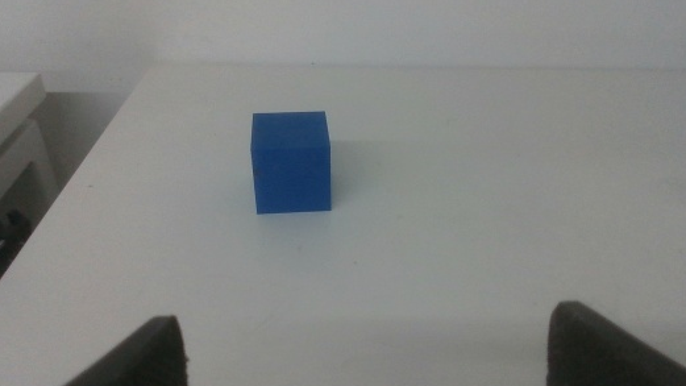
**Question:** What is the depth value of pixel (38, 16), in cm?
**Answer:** 61.6

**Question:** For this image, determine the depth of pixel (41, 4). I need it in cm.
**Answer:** 61.0

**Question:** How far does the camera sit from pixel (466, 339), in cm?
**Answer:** 30.8

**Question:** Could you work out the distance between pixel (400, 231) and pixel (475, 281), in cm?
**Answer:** 6.4

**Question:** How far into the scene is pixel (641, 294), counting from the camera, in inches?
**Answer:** 13.1

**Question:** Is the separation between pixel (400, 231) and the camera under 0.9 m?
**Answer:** Yep

